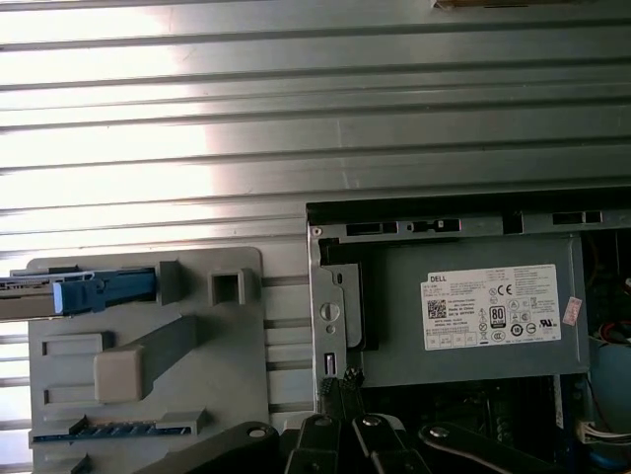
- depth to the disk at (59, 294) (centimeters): 20.3
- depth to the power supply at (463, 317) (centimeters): 21.5
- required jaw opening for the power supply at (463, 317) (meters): 0.108
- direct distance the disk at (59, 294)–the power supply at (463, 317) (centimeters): 21.7
